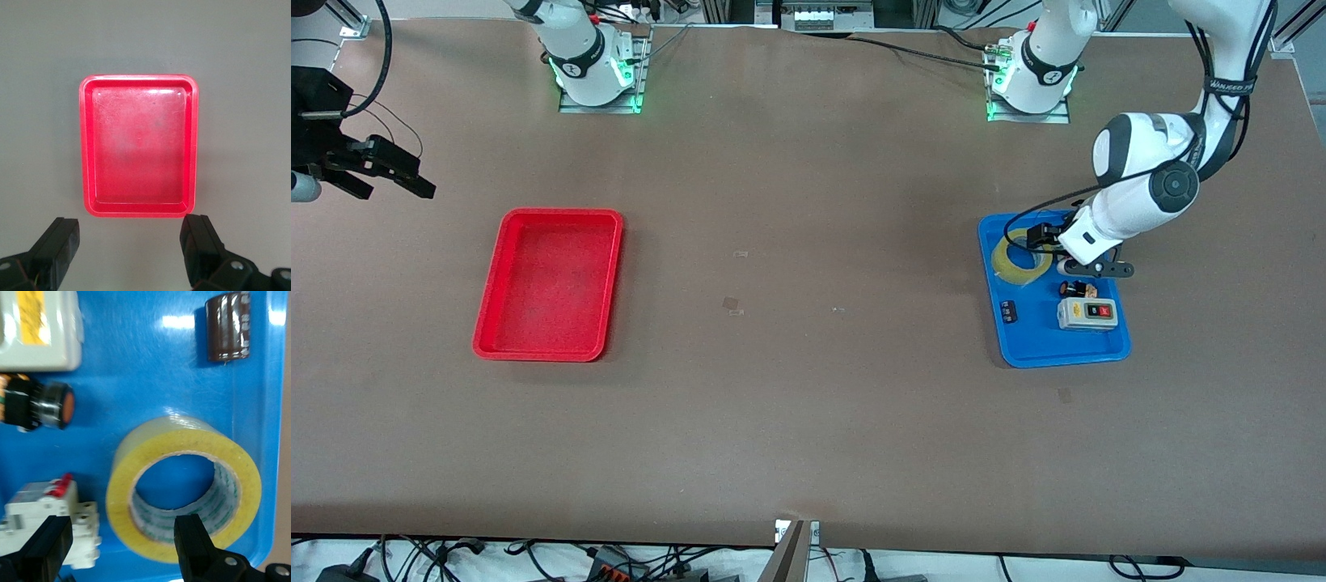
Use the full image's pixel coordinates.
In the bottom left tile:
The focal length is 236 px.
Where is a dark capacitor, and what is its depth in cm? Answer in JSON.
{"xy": [227, 327], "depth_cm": 16.0}
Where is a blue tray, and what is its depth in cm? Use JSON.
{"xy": [142, 370], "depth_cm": 18.8}
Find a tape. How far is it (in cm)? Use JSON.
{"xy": [185, 443], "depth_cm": 15.5}
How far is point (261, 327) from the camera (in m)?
0.16
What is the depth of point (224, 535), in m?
0.18
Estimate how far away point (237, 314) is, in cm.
15.6
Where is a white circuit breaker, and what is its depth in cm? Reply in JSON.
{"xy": [33, 510], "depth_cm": 18.0}
